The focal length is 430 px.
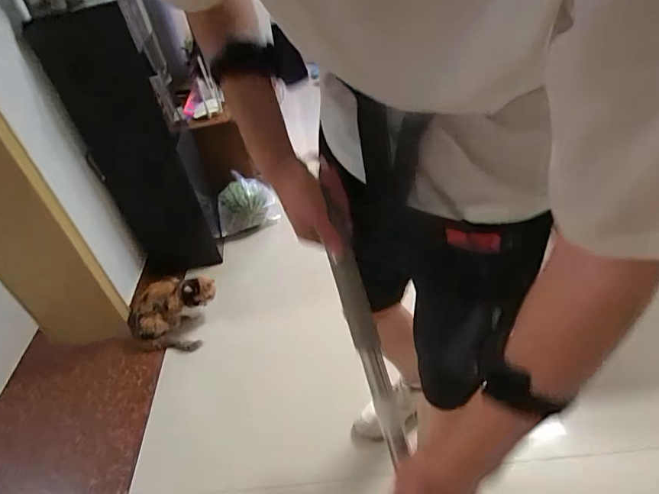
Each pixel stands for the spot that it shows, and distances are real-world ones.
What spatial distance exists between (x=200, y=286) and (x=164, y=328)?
0.185m

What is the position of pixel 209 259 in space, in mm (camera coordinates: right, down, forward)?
(-490, 53, 1690)

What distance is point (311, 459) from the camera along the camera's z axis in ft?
4.194

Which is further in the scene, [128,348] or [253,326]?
[253,326]

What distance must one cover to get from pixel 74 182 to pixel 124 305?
0.445m

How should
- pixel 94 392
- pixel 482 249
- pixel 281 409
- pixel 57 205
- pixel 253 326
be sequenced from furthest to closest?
pixel 253 326, pixel 281 409, pixel 94 392, pixel 57 205, pixel 482 249

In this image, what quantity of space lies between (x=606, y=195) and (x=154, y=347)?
1.415 metres

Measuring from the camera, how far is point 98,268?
131.0cm

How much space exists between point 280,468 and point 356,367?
0.420 metres

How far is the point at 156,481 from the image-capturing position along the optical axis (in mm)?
1096

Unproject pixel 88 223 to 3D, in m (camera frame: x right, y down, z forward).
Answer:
(-0.740, -0.073, 1.253)

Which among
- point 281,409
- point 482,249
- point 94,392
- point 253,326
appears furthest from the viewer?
point 253,326

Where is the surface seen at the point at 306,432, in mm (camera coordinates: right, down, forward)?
(-77, 600, 1343)

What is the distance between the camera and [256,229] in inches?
70.15

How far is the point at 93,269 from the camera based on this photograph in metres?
1.304

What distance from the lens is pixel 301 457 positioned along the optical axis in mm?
1277

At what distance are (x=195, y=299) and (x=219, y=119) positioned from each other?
0.771 metres

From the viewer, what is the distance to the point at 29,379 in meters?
1.292

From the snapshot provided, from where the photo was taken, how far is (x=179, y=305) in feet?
4.644

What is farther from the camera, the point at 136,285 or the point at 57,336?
the point at 136,285

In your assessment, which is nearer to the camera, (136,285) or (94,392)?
(94,392)

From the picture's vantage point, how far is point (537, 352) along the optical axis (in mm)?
350

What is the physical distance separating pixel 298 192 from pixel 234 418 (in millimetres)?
1116
